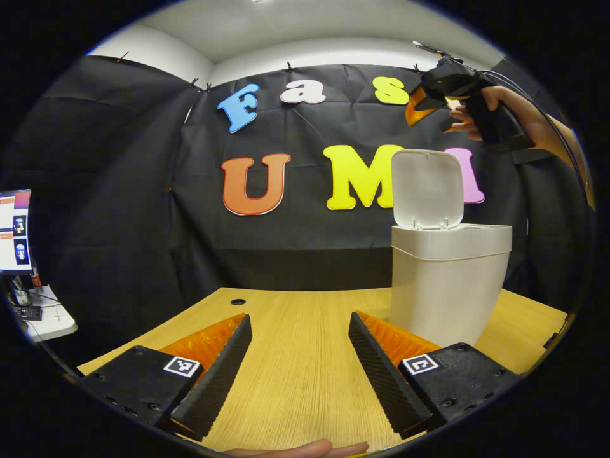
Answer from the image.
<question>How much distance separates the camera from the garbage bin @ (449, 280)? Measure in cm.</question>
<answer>About 21.8 centimeters.</answer>
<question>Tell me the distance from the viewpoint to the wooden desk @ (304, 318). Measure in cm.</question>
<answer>About 46.9 centimeters.</answer>
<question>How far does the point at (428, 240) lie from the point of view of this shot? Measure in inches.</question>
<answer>About 8.9 inches.</answer>
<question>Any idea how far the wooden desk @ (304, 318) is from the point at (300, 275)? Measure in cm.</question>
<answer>About 26.4 centimeters.</answer>
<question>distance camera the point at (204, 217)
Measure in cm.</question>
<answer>About 72.6 centimeters.</answer>
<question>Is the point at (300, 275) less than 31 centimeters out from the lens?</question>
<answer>No.</answer>
